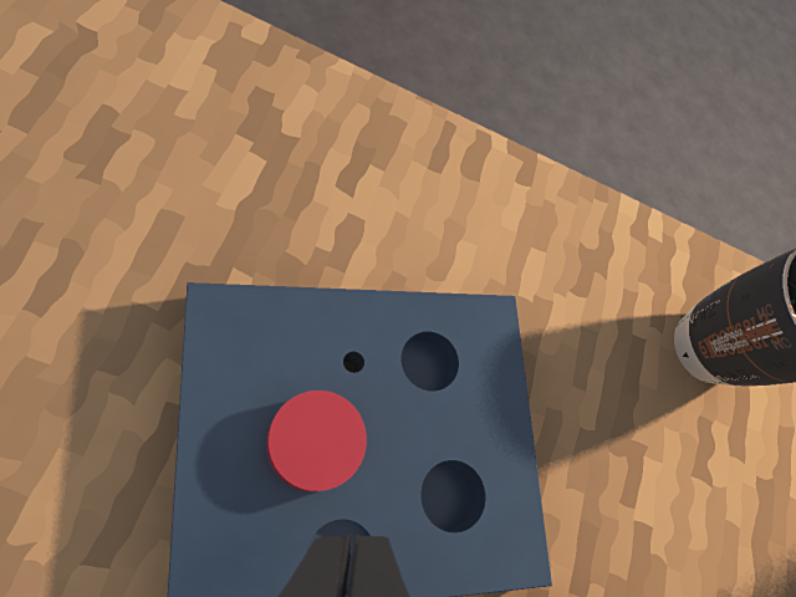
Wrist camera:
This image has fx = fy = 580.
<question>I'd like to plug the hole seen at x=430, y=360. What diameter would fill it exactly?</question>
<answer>1.3 in</answer>
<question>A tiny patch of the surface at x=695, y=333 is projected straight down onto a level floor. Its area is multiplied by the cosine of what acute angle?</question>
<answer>79°</answer>
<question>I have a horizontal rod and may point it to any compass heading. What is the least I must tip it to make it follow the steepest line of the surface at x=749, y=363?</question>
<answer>86°</answer>
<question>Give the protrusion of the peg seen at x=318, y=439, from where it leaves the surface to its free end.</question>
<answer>0.6 in</answer>
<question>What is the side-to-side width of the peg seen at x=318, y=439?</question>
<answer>1.8 in</answer>
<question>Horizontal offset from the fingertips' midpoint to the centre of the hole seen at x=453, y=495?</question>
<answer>3.3 in</answer>
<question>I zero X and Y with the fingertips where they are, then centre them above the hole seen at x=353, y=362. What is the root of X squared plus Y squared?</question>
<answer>3.2 in</answer>
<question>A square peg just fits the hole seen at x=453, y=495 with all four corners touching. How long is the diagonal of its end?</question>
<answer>1.3 in</answer>
